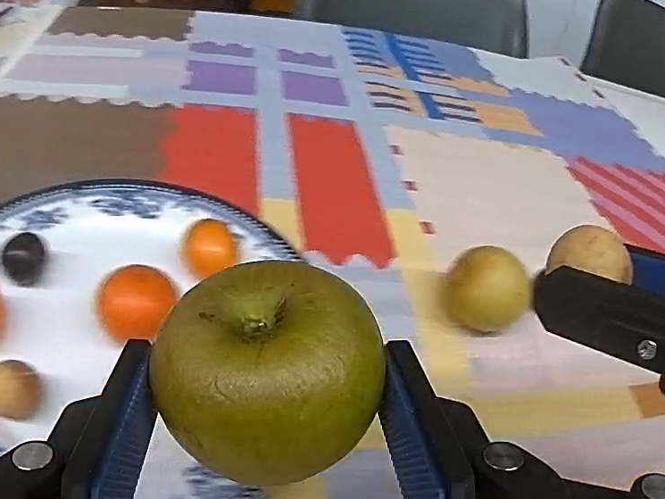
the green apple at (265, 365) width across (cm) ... 4.6
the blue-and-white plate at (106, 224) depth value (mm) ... 313
